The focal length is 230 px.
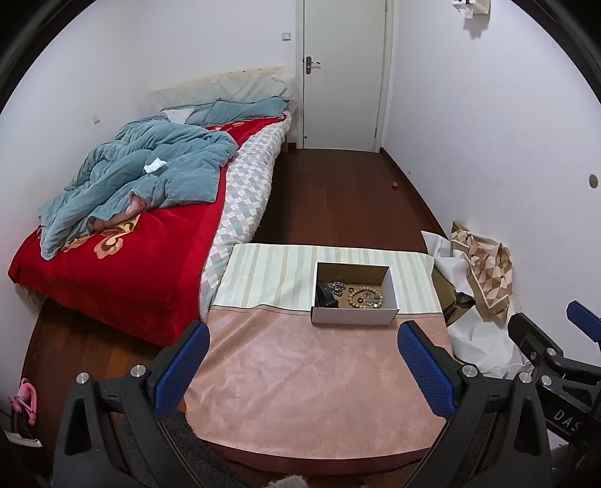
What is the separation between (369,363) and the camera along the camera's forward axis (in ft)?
1.401

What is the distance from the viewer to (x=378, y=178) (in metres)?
1.920

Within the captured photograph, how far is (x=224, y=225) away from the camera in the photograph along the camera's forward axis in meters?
0.685

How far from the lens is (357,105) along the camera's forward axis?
1974 mm

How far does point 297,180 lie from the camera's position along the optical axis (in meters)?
1.842

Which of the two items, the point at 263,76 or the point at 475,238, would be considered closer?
the point at 475,238

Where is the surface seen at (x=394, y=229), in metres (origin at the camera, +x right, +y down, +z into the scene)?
(0.610, -0.170, 1.429)

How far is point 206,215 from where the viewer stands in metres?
0.679

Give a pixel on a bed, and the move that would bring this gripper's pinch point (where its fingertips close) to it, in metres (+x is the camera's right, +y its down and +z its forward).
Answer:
(113, 255), offset (-0.592, -0.032, 0.414)

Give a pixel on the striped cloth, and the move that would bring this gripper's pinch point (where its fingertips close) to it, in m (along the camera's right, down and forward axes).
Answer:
(271, 274), offset (-0.080, 0.016, 0.460)

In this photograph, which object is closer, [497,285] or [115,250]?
[115,250]

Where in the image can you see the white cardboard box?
(353, 315)

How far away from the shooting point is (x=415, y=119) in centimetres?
146.5

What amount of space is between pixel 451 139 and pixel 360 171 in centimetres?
100.2

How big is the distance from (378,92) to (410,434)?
8.509 feet

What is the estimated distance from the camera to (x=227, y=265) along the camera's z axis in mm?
609

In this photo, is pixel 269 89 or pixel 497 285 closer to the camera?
pixel 497 285

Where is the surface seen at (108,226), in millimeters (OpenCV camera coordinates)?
(-761, -111, 666)

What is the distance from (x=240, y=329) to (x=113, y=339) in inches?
37.22

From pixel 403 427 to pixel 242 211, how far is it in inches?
30.20

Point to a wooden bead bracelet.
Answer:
(364, 297)
